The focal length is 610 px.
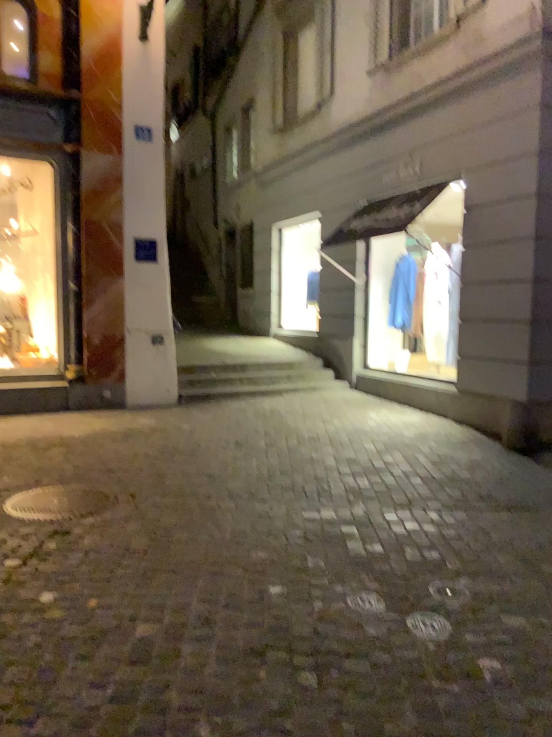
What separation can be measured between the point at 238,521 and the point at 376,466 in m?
1.61

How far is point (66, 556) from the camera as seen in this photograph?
3.07m

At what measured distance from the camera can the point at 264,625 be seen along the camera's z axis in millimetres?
2467

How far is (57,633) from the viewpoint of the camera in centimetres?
238

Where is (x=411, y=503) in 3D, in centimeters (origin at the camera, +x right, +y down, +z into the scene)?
(88, 93, 395)

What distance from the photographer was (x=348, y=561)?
306 centimetres

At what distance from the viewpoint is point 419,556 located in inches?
124

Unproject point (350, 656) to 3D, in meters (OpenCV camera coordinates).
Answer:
(0.28, 1.10, 2.26)

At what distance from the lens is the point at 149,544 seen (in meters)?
3.23

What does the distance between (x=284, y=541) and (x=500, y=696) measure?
144 cm

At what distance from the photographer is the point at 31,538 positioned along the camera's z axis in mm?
3289

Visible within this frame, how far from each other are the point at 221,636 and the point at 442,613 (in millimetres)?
933

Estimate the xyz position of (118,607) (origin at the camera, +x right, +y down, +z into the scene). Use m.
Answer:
(-0.66, 1.04, 2.57)

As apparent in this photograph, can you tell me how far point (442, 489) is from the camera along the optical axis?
4277mm

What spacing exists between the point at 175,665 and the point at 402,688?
2.63 feet

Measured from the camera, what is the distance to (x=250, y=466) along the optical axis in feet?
15.6
